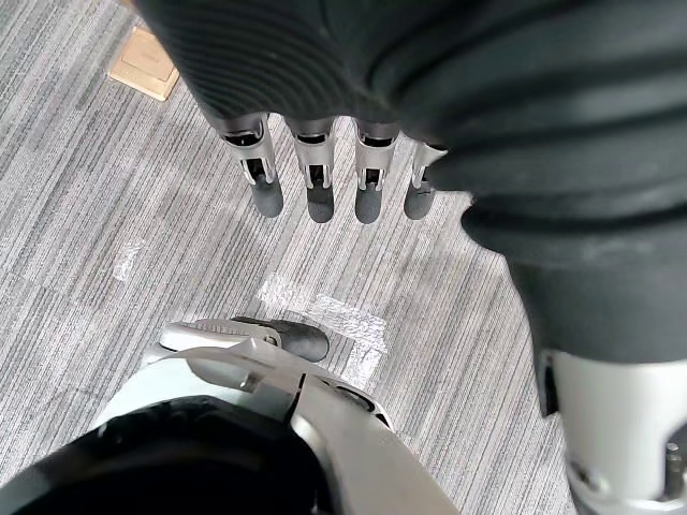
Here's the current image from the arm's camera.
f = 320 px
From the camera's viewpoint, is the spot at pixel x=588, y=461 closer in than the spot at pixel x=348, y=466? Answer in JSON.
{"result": true}

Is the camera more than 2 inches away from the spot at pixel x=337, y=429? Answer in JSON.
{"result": true}

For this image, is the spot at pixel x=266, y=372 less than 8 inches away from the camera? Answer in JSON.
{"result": true}

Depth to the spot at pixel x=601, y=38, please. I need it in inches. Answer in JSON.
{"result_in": 1.6}

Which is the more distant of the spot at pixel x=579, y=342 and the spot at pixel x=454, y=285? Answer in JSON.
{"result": "spot at pixel x=454, y=285"}

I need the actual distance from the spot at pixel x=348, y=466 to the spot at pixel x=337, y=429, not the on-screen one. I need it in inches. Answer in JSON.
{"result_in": 0.7}

